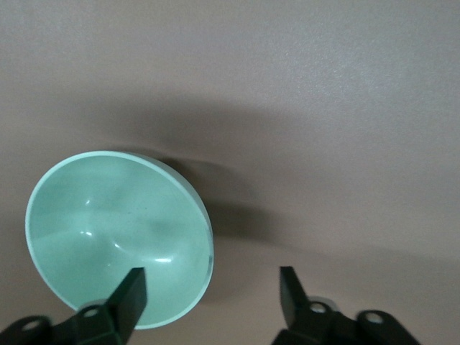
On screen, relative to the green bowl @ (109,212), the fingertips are lower.
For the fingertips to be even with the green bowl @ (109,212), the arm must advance 7.2cm.
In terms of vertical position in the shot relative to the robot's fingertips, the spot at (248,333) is further down.
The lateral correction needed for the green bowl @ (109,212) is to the left.
